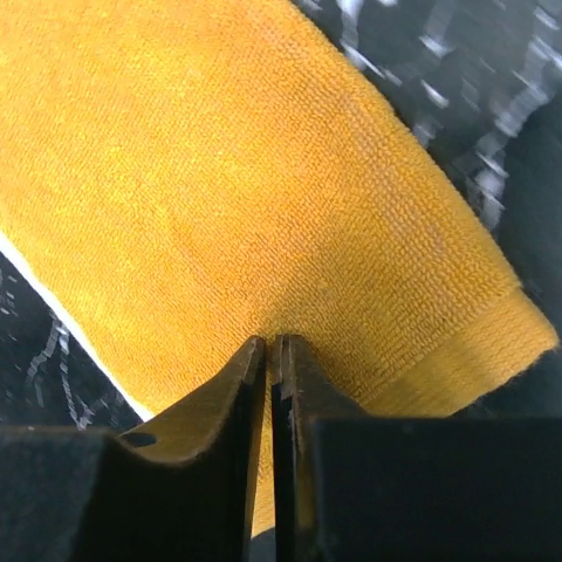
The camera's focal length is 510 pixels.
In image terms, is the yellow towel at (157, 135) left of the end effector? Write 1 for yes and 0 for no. 1
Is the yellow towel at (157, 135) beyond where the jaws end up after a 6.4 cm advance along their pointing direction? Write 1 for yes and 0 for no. 0
